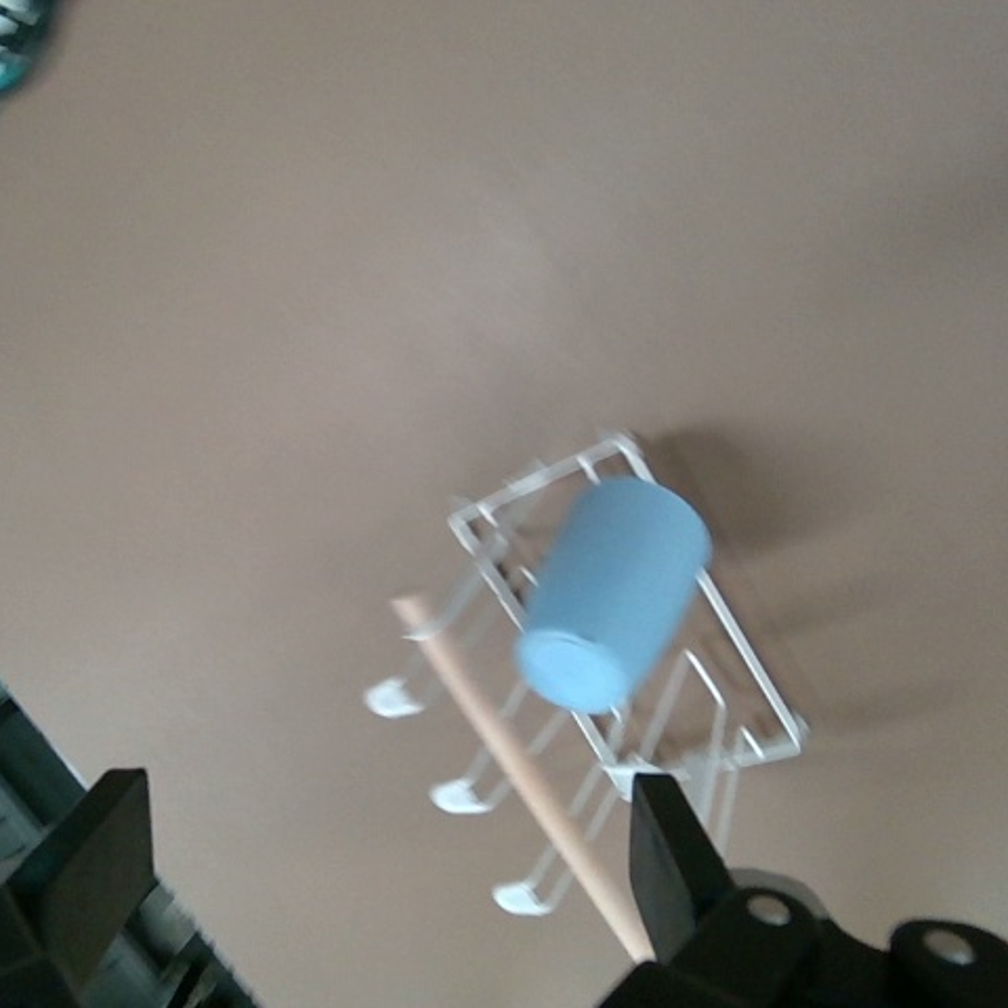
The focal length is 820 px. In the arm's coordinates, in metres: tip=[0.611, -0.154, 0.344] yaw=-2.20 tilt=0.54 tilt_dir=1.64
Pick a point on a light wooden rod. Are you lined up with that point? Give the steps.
Light wooden rod: pixel (517, 759)
Spot straight below the gripper: (678, 385)
Error right in the picture ~ -0.033 m
Error up in the picture ~ -0.139 m
Picture right, in the arm's axes = (cos(yaw), sin(yaw)) = (cos(-2.20), sin(-2.20)) = (-0.589, -0.808)
Picture up, in the arm's axes = (-sin(yaw), cos(yaw)) = (0.808, -0.589)
Move = error right * picture right + error up * picture up = -0.033 * (-0.589, -0.808) + (-0.139) * (0.808, -0.589) = (-0.093, 0.109) m
Target = tip + move = (0.611, -0.154) + (-0.093, 0.109) = (0.518, -0.045) m
Distance to move = sqrt((-0.093)**2 + 0.109**2) = 0.143 m
Lined up (within 0.02 m)? 0.143 >= 0.02, so no
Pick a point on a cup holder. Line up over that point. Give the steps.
Cup holder: pixel (750, 704)
Spot straight below the gripper: (678, 385)
Error right in the picture ~ 0.064 m
Error up in the picture ~ -0.203 m
Picture right, in the arm's axes = (cos(yaw), sin(yaw)) = (cos(-2.20), sin(-2.20)) = (-0.589, -0.808)
Picture up, in the arm's axes = (-sin(yaw), cos(yaw)) = (0.808, -0.589)
Move = error right * picture right + error up * picture up = 0.064 * (-0.589, -0.808) + (-0.203) * (0.808, -0.589) = (-0.202, 0.068) m
Target = tip + move = (0.611, -0.154) + (-0.202, 0.068) = (0.409, -0.086) m
Distance to move = sqrt((-0.202)**2 + 0.068**2) = 0.213 m
Lined up already (within 0.02 m)? 0.213 >= 0.02, so no
